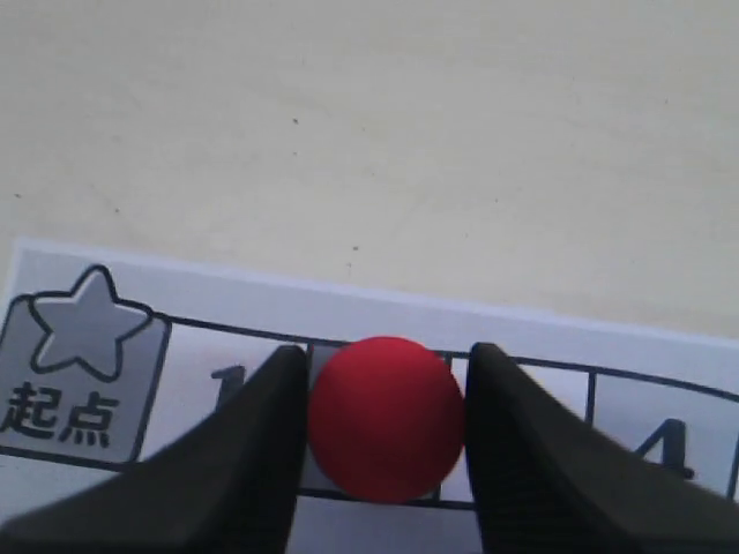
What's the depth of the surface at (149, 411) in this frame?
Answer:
About 18.1 cm.
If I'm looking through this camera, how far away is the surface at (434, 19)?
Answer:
About 22.7 cm.
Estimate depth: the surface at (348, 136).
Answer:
About 21.1 cm.
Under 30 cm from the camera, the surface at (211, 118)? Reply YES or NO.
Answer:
YES.
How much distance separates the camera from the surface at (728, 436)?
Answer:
About 18.3 cm.
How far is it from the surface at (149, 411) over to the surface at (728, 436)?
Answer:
About 18.4 cm.
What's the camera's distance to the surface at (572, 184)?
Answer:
About 20.7 cm.
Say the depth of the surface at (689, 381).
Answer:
About 18.8 cm.
